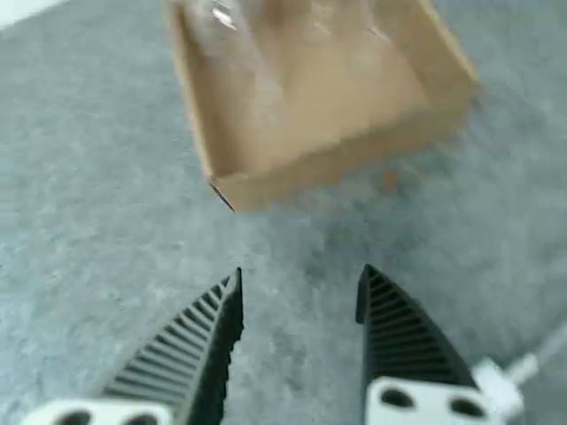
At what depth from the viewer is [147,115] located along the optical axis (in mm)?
355

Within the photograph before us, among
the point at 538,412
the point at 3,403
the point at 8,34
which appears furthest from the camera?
the point at 8,34

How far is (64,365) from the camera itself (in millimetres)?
279

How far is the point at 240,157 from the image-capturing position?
313 mm

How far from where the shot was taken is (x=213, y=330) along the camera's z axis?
97 mm

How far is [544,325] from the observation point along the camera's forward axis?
0.211 meters

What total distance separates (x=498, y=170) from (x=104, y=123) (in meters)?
0.322

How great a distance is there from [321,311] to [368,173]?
0.315ft

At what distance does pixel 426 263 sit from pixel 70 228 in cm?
27.2

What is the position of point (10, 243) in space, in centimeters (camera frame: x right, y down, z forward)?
(-22.7, 2.3, 33.3)

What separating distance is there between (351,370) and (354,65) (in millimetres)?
230

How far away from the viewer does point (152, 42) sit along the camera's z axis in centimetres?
39.1

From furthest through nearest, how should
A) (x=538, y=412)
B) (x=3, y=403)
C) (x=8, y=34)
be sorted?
(x=8, y=34)
(x=3, y=403)
(x=538, y=412)

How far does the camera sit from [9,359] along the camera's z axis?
295 mm

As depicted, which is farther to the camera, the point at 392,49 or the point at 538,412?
the point at 392,49

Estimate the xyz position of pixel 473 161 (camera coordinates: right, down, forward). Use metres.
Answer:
(0.120, -0.034, 0.253)

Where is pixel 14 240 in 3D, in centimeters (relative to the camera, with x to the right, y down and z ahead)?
(-22.3, 2.1, 33.3)

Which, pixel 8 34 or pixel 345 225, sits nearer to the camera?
pixel 345 225

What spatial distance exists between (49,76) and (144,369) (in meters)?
0.420

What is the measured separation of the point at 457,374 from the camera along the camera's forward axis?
3.21 inches

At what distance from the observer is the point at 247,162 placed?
0.310 m

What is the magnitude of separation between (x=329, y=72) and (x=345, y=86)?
22 millimetres
